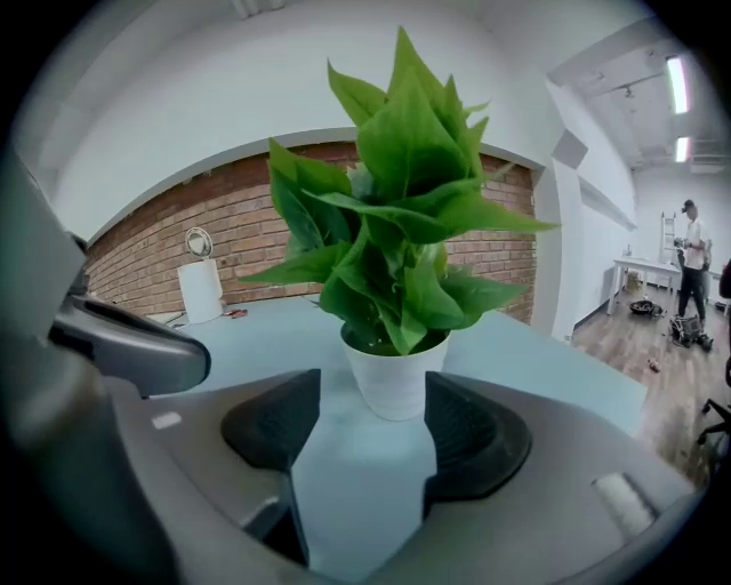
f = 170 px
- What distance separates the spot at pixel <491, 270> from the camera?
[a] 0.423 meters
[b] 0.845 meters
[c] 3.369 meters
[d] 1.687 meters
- b
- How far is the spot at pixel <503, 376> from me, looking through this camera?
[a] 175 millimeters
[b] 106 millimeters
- a
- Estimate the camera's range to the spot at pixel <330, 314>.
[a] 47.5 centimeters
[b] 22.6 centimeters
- a
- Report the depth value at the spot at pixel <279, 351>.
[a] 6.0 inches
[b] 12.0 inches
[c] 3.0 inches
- b
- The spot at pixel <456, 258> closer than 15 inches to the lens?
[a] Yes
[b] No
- b
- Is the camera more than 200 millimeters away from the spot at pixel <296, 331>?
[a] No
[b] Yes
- b
